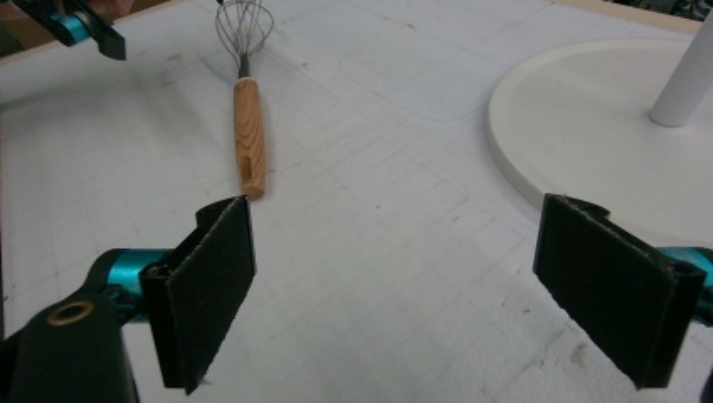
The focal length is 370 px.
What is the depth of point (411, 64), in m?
0.32
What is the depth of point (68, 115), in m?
0.34
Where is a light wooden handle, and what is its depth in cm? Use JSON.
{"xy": [248, 115], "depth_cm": 26.1}
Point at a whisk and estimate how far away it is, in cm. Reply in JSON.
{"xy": [244, 19], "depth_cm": 44.2}
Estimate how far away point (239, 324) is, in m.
0.17
